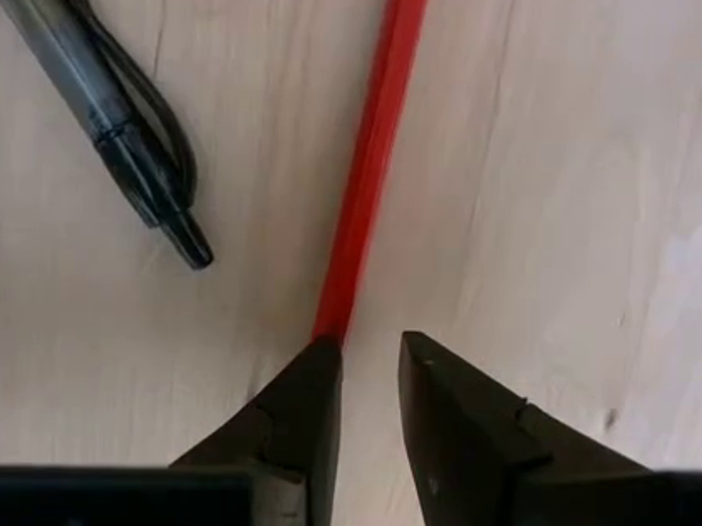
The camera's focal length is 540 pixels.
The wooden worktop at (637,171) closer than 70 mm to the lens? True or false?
false
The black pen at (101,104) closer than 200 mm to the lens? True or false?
true
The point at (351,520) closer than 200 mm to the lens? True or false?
true
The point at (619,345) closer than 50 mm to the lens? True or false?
false
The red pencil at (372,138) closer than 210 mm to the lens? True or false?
true
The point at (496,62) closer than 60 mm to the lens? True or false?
false
